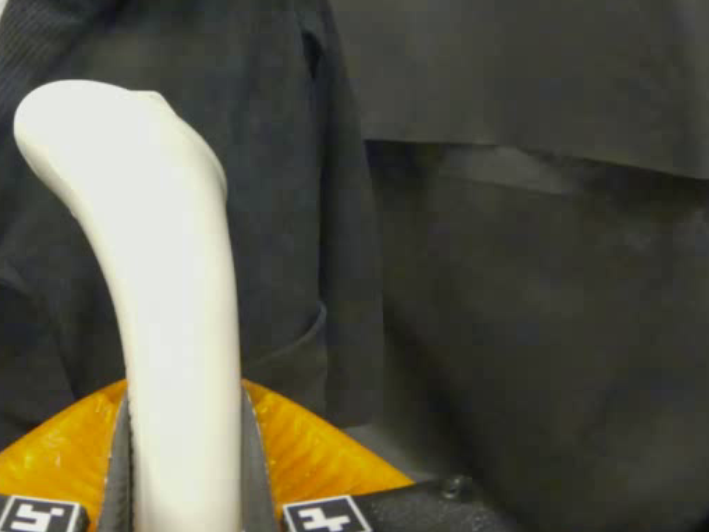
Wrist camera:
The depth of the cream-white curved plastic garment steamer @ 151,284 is 11.0 centimetres.
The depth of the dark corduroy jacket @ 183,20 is 17.8 centimetres.
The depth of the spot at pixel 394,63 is 50.0 centimetres.
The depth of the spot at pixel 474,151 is 49.0 centimetres.
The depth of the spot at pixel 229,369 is 11.8 centimetres.
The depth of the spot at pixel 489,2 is 40.1 centimetres.
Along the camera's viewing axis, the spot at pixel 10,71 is 12.7 centimetres out.
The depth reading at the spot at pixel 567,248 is 46.0 centimetres.
